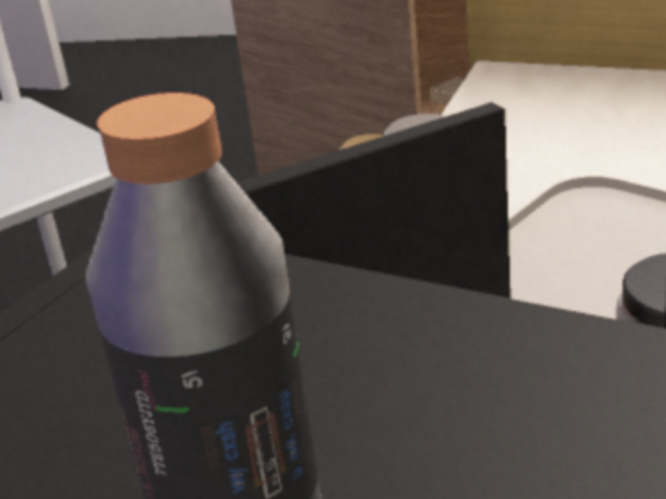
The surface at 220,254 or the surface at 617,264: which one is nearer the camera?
The surface at 220,254.
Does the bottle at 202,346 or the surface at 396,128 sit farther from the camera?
The surface at 396,128.
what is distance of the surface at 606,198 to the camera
Approx. 1.077 m.
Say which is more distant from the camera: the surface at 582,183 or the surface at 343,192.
The surface at 582,183.
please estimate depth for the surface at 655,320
Approx. 0.649 m.
